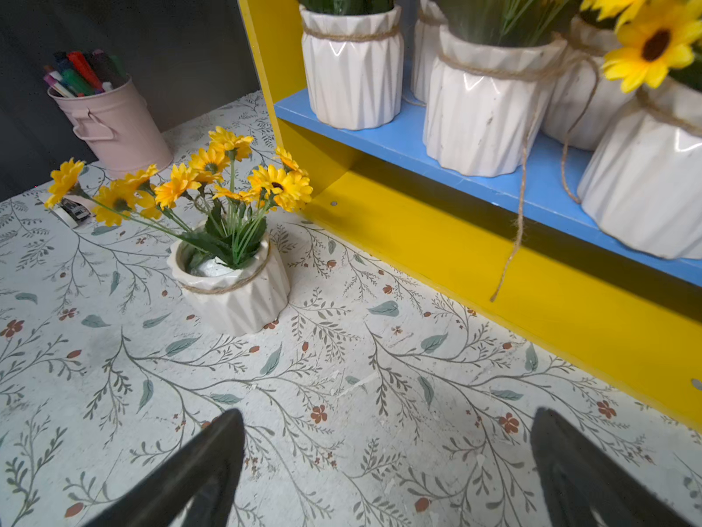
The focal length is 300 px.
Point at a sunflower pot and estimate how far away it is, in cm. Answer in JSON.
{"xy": [355, 70], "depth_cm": 25.2}
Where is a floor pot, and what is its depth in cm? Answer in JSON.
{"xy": [483, 112], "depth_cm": 20.1}
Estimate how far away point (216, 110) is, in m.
0.63
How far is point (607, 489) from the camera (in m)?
0.07
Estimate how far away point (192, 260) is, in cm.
27.3
